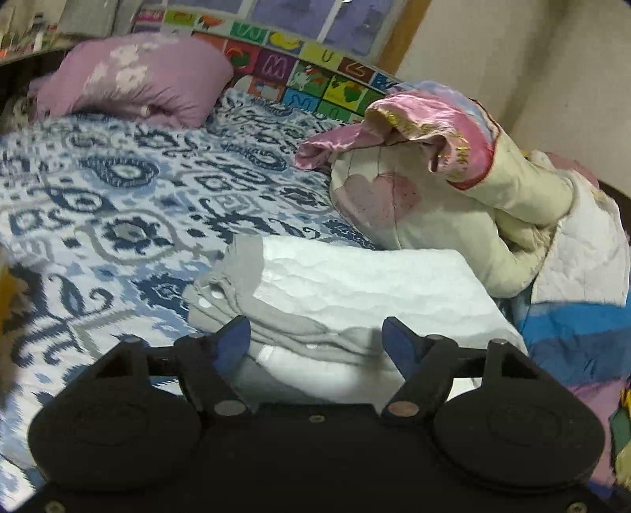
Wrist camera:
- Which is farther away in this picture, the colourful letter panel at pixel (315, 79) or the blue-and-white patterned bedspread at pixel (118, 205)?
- the colourful letter panel
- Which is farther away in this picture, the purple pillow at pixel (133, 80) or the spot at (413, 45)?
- the spot at (413, 45)
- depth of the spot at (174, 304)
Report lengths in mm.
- approximately 341 mm
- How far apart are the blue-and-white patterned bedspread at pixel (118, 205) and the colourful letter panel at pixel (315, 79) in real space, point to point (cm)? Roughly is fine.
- approximately 106 cm
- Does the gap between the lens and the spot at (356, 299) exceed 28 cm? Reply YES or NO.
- NO
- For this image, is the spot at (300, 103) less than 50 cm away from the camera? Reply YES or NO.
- NO
